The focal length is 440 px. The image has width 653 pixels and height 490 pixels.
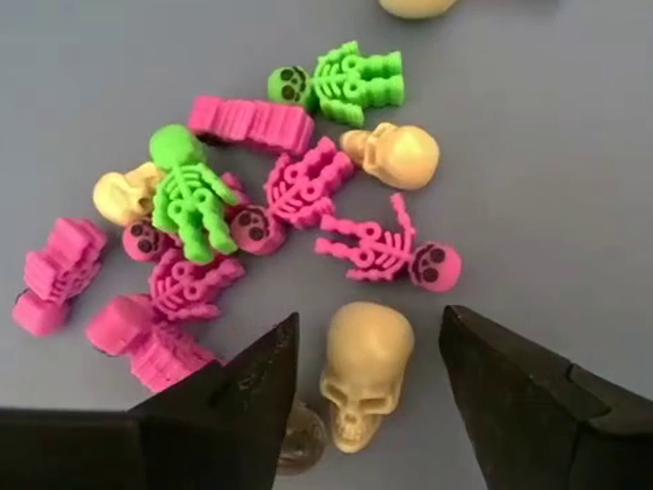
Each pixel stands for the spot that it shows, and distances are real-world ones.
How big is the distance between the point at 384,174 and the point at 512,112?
0.118 feet

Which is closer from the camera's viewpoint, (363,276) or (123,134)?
(363,276)

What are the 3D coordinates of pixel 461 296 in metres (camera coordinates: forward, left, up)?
(0.106, -0.032, -0.012)

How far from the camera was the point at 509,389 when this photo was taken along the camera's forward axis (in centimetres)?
7.6

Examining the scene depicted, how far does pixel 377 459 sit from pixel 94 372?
0.08 m

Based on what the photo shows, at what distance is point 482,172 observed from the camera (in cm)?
10.9

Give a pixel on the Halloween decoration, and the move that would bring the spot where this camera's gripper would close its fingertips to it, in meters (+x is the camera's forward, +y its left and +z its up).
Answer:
(279, 204), offset (-0.002, 0.021, 0.030)

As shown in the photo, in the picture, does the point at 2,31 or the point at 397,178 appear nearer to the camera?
the point at 397,178

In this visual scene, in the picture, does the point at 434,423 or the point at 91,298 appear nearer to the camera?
the point at 434,423

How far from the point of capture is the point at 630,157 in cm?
10.3

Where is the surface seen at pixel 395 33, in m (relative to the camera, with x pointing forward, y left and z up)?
(0.117, -0.018, 0.056)

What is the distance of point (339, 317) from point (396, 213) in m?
0.03

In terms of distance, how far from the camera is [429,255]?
0.329 feet

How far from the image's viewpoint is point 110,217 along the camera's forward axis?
11.6 centimetres

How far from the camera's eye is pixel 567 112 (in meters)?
0.11

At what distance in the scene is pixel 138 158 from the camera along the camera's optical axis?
0.418 ft

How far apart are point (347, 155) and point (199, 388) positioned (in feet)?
0.22

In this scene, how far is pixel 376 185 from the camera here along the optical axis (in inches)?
4.46
